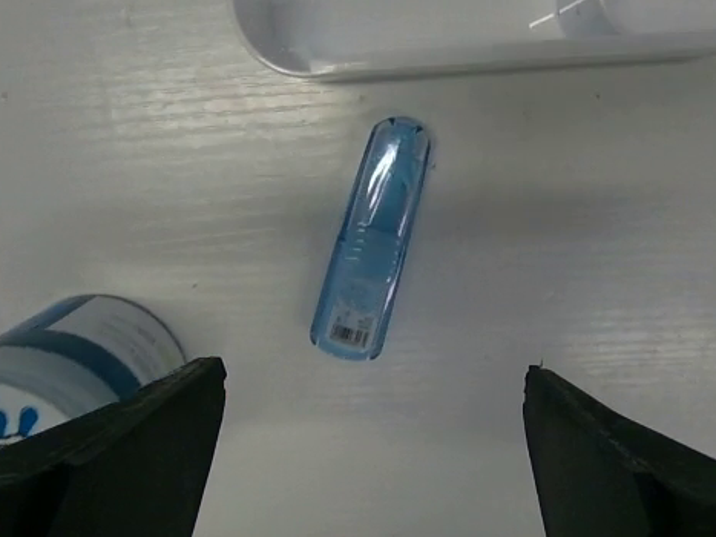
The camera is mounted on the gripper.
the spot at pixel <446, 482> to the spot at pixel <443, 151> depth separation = 0.031 m
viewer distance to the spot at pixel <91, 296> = 0.225 m
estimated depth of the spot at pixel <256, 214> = 0.216 m
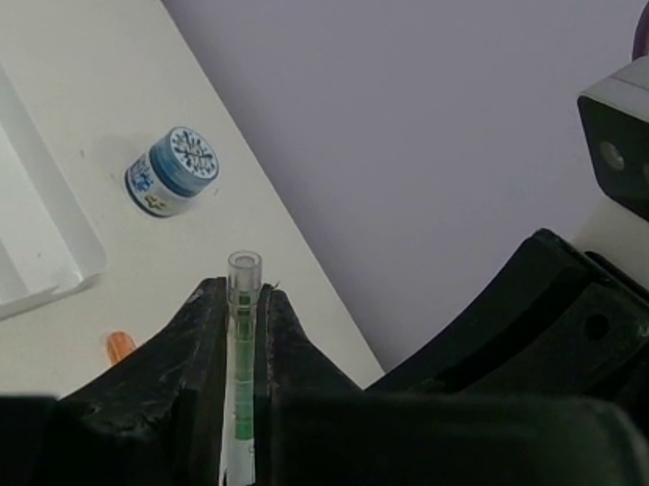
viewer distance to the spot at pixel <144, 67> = 0.718 m
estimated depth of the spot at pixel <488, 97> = 0.724 m
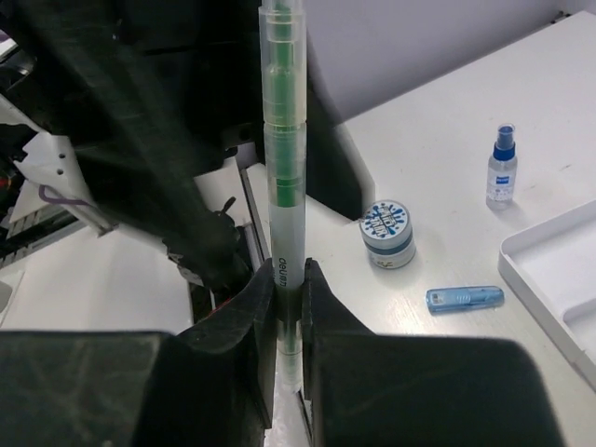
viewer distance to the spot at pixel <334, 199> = 0.120 m
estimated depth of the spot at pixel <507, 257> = 0.402 m
